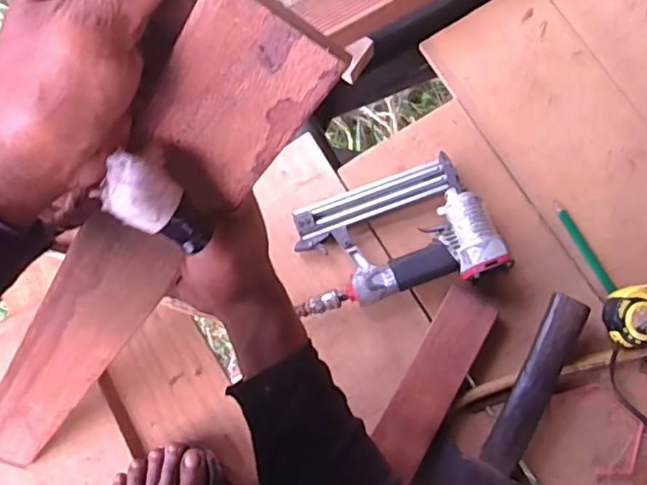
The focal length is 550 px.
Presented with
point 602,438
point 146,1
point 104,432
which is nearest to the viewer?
point 146,1

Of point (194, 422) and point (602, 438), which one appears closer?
point (602, 438)

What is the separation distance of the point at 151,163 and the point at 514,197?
528 millimetres

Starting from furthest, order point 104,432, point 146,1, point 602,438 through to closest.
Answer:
1. point 104,432
2. point 602,438
3. point 146,1

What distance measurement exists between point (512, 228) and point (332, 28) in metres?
0.350

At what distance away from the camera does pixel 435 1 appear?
764 mm

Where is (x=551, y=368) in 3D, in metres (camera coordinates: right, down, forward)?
(0.262, 0.145, 0.609)

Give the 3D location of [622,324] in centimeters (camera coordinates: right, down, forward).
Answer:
(34.7, 9.5, 60.6)

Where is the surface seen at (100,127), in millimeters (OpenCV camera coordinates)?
(-94, -49, 252)

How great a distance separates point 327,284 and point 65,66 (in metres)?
0.499

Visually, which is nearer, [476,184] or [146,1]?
[146,1]

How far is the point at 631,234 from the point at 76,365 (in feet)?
2.108

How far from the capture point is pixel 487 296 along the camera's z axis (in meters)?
0.655

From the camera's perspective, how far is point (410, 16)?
0.779 meters

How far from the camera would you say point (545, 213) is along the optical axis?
68.7 centimetres

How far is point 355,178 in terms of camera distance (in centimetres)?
72.9

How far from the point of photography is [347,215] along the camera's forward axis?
0.699 metres

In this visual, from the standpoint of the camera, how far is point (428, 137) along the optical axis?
2.416 feet

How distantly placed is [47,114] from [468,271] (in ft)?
1.639

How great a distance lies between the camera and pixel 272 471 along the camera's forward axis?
0.371 metres

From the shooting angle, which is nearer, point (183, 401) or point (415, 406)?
point (415, 406)

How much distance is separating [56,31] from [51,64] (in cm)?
1.2

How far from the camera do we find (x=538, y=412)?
1.976 ft
